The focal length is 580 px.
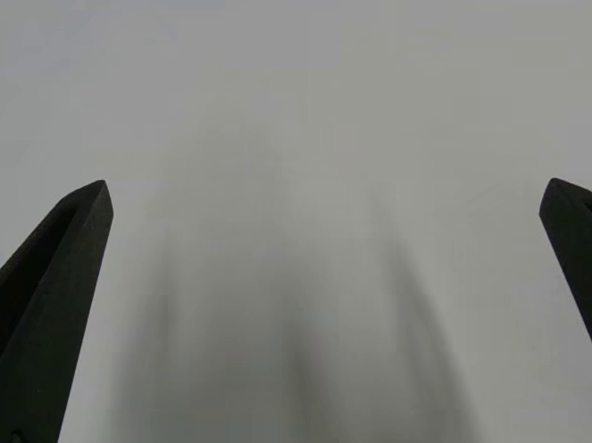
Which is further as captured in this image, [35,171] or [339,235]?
[35,171]

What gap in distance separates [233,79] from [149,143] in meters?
0.073

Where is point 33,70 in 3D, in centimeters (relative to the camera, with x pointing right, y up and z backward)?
(-19.4, 11.1, -42.2)

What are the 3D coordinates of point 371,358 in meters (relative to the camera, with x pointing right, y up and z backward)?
(0.029, -0.053, -0.222)

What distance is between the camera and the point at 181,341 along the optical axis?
241 mm

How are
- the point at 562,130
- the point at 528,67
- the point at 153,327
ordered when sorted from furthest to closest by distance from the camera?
the point at 528,67 → the point at 562,130 → the point at 153,327

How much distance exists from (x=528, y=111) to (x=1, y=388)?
29.5 centimetres

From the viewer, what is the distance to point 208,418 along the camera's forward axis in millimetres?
215

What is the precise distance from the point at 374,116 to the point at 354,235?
3.47 inches

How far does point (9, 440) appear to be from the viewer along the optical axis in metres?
0.073

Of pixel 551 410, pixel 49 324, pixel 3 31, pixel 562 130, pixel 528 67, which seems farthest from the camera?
pixel 3 31

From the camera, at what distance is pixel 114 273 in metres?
0.273

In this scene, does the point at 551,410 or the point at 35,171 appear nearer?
the point at 551,410

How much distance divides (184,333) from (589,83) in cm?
25.2

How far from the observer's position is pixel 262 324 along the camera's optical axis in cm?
24.1

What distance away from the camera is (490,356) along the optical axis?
215mm

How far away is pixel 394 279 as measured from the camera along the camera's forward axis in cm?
24.6

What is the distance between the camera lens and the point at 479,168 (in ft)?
0.927

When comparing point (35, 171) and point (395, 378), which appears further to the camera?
point (35, 171)

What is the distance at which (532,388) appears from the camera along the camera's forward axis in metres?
0.204

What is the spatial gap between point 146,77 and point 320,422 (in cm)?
27.2

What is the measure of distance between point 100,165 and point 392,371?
0.208m

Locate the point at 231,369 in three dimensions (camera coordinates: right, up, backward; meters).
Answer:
(-0.026, -0.059, -0.228)
